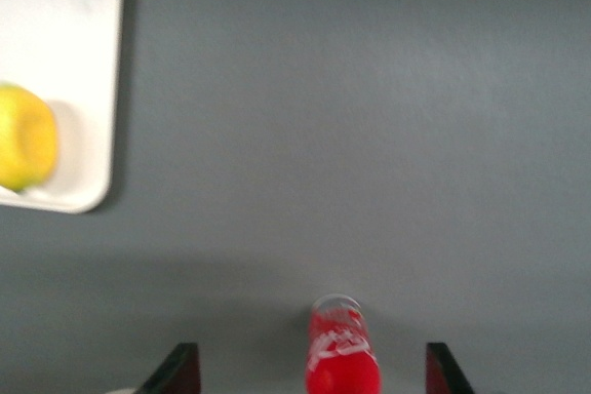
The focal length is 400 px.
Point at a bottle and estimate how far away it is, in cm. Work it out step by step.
Pixel: (342, 375)
Opposite edges: (305, 378), (381, 378)
Span in pixels = 381 - 305 = 76 px
True span ≈ 5.0 cm
Distance = focal length · true span / span in pixels = 400 · 5.0 / 76 = 26.3 cm
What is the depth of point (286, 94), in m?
0.344
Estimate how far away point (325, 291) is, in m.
0.364
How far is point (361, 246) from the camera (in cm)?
36.1
